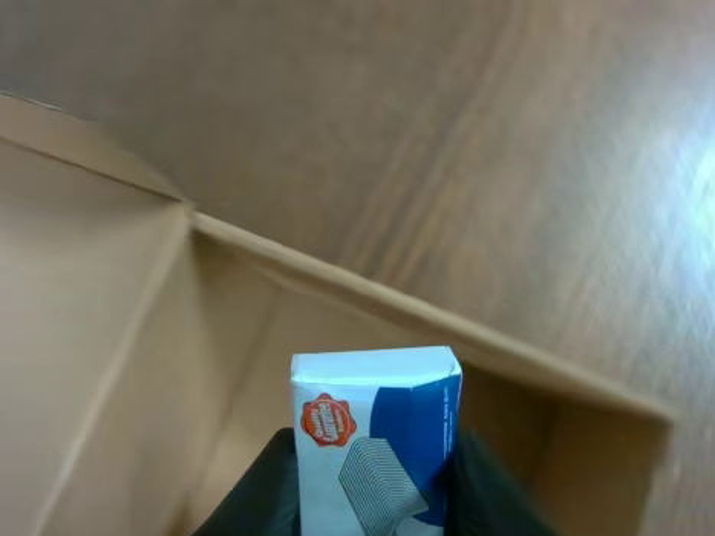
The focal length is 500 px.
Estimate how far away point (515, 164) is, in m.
0.23
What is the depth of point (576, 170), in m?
0.23
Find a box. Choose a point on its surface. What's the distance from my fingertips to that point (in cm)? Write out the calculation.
Where the fingertips would meet: pixel (375, 453), depth ≈ 9.5 cm
Box: pixel (374, 397), depth ≈ 7.9 cm
Forward = object depth - fingertip depth = 7.9 - 9.5 = -1.6 cm
Right of the fingertips ≈ 0.0 cm
Down from the fingertips ≈ -1.5 cm
Total distance = sqrt(forward^2 + right^2 + down^2) = sqrt((-1.6)^2 + 0.0^2 + (-1.5)^2) = 2.2 cm
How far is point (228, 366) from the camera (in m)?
0.23
